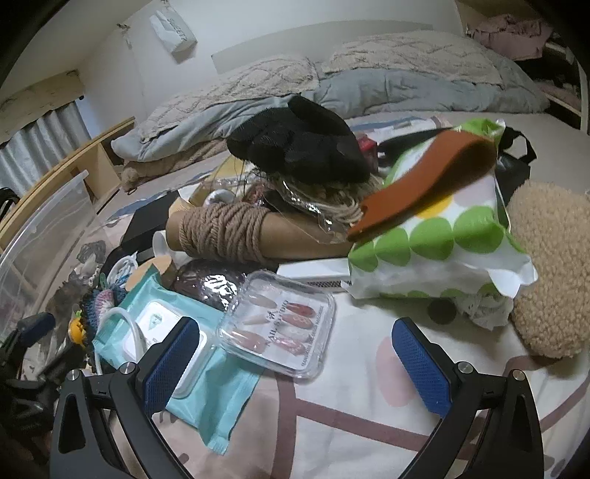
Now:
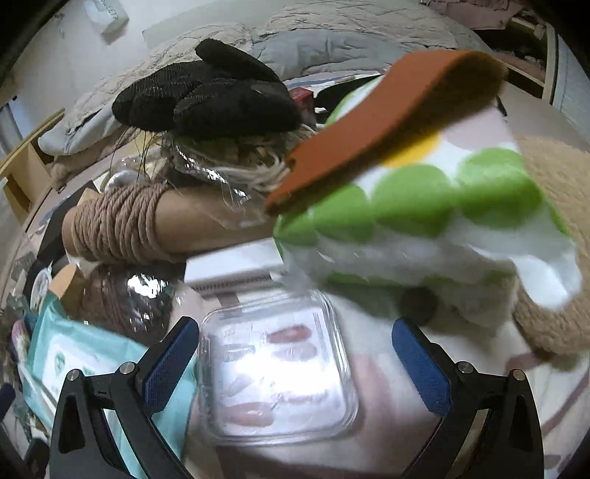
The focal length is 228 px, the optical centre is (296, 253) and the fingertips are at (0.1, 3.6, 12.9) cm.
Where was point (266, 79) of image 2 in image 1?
[342, 133]
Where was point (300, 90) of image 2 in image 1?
[366, 140]
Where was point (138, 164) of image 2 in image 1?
[231, 186]
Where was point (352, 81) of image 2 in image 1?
[407, 135]
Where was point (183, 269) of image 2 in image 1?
[274, 270]
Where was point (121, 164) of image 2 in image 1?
[216, 183]
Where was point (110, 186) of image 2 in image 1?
[212, 201]
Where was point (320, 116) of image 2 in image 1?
[381, 161]
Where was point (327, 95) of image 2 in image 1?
[387, 143]
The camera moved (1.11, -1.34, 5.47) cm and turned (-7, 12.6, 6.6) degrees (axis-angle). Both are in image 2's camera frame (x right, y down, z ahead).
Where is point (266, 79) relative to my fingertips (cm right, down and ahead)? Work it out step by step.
Same point in image 1: (342, 133)
Lens distortion: too large to triangulate
Depth ≈ 14.4 cm
Right of the camera ≈ -2.4 cm
Down from the camera ≈ -14.1 cm
Offset = (right, down, depth) - fingertips = (-2.4, -14.1, 14.4) - (0.1, 3.6, 12.9) = (-2.5, -17.7, 1.5) cm
Is that point where the fingertips would close? no
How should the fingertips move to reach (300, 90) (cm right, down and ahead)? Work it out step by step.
Same point in image 1: (366, 140)
Lens distortion: too large to triangulate
Depth ≈ 19.1 cm
Right of the camera ≈ 0.4 cm
Down from the camera ≈ -16.8 cm
Offset = (right, down, depth) - fingertips = (0.4, -16.8, 19.1) - (0.1, 3.6, 12.9) = (0.3, -20.4, 6.2) cm
Is that point where the fingertips would close? no
